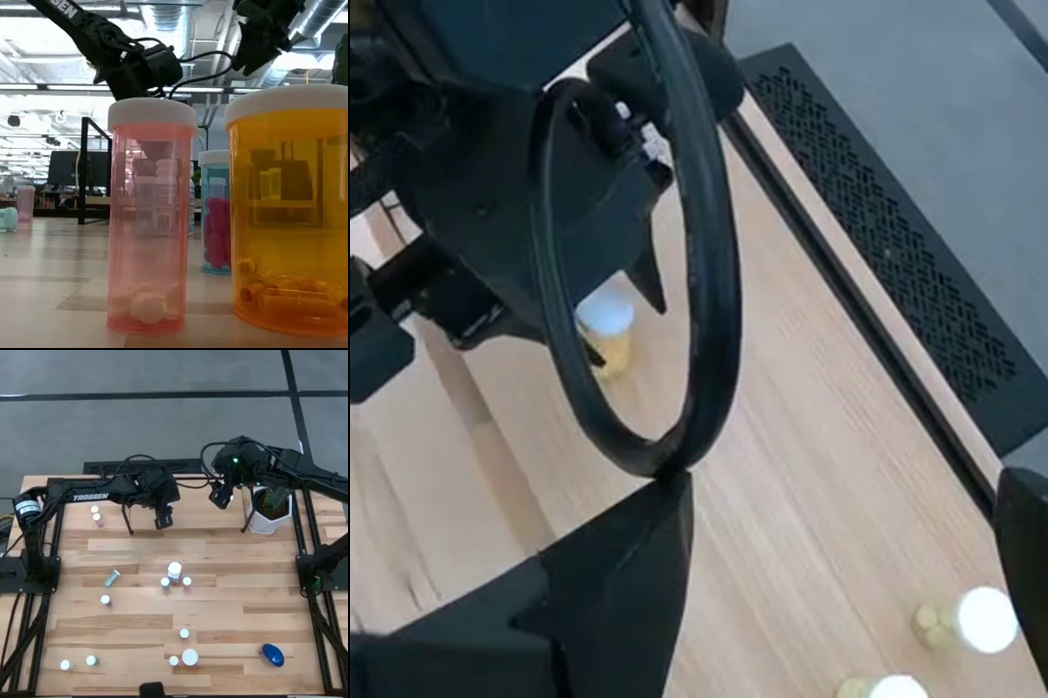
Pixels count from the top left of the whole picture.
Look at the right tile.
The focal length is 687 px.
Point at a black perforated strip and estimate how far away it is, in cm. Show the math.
Location: (903, 233)
Edges: (771, 50), (1034, 433)
Apparent size = sqrt((1034 - 771)^2 + (433 - 50)^2) = 465 px
True size: about 59.4 cm
Depth = focal length * true size / apparent size = 687 * 59.4 / 465 = 87.8 cm
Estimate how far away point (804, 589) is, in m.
0.341
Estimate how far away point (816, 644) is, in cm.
33.3
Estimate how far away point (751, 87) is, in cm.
87.7
